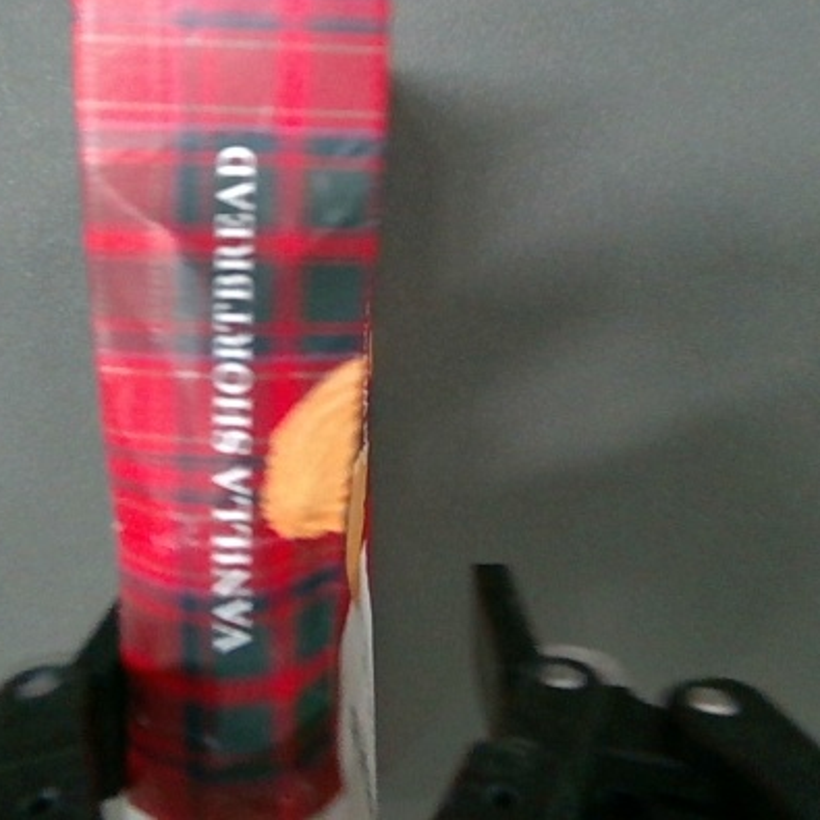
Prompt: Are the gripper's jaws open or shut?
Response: The gripper's jaws are open.

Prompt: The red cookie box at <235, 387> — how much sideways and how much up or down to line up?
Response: 0 inches left, 2 inches up

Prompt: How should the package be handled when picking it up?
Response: Grip it gently to avoid crushing it.

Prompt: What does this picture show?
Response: A red tartan package of vanilla shortbread is on a plain grey surface, with the black jaws of a gripper at the bottom of the view.

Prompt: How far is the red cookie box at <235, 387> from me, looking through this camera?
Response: About 4 inches

